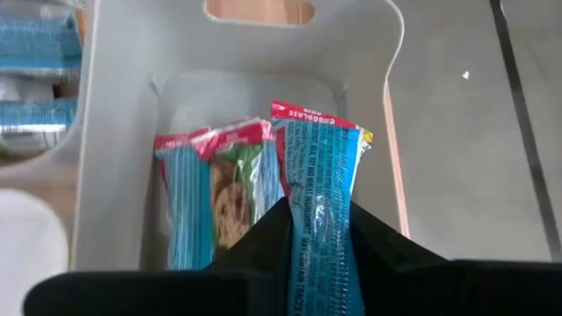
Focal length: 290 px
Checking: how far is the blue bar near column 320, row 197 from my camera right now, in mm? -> It's about 84 millimeters away.
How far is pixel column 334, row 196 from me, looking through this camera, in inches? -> Maybe 3.3 inches.
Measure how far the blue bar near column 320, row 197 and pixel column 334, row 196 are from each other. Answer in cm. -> Roughly 0.4 centimeters.
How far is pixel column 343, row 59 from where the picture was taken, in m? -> I'd say 0.184 meters.
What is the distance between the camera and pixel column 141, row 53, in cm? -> It's about 15.3 centimeters away.
